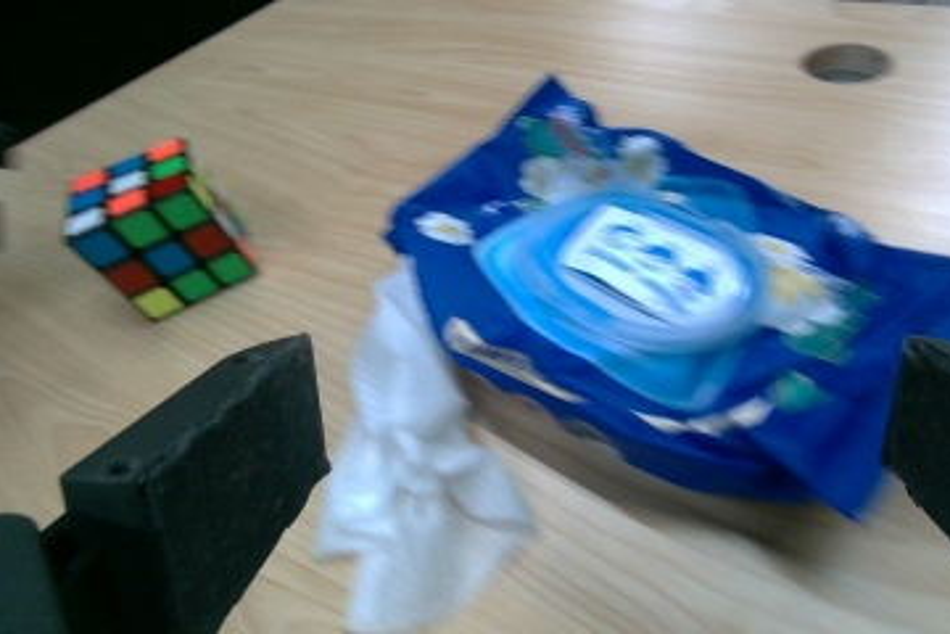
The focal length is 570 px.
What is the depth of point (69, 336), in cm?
29.0
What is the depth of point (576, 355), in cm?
19.9
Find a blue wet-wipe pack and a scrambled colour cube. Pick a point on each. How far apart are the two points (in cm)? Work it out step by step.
Blue wet-wipe pack: at (692, 310), depth ≈ 20.0 cm
Scrambled colour cube: at (151, 223), depth ≈ 25.8 cm
Offset across the image ≈ 23.4 cm
Depth offset = 25.8 − 20.0 = 5.8 cm
Distance = √(offset across the image² + depth offset²) = √(23.4² + 5.8²) = 24.1 cm
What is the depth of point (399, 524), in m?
0.18
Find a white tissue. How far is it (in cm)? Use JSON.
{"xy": [428, 513], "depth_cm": 18.0}
